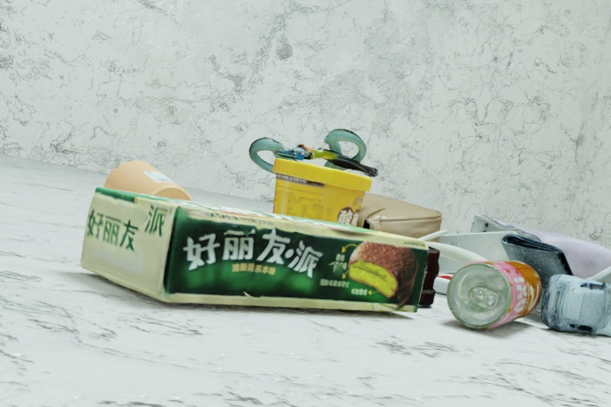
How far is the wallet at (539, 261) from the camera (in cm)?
87.0
